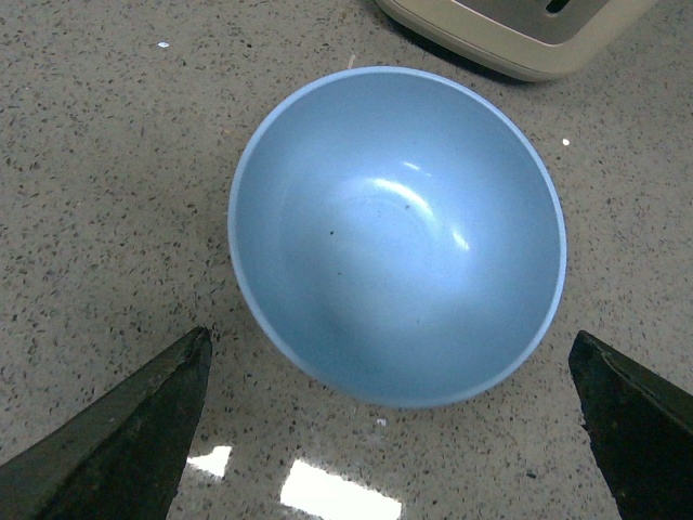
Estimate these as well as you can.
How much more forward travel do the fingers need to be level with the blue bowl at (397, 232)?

12 centimeters

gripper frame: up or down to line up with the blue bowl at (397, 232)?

down

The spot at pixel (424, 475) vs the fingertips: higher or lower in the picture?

lower

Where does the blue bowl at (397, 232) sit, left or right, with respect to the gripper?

right

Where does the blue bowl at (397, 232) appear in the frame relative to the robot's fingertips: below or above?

above

